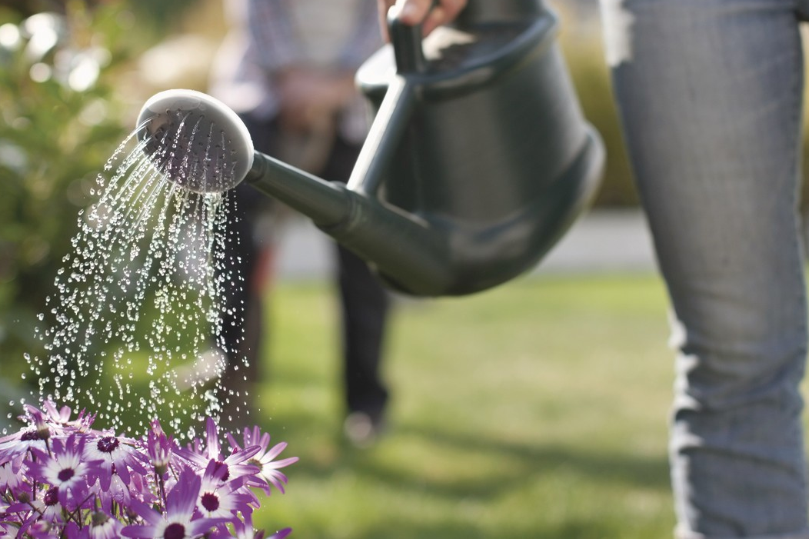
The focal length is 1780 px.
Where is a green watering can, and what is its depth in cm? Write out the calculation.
Position in the image: (431, 141)
Endpoints: (174, 181), (580, 111)
Apparent span = √((580 − 174)² + (181 − 111)²) = 412 px
Physical span ≈ 58.8 cm
Depth = focal length × physical span ÷ apparent span = 1780 × 58.8 ÷ 412 = 254.0 cm
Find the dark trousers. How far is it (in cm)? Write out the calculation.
Position in the image: (350, 287)
Endpoints: (245, 114), (347, 410)
Apparent span = √((347 − 245)² + (410 − 114)²) = 313 px
Physical span ≈ 72.4 cm
Depth = focal length × physical span ÷ apparent span = 1780 × 72.4 ÷ 313 = 411.7 cm
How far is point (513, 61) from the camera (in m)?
2.602
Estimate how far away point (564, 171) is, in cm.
267.4
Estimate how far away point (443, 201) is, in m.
2.516
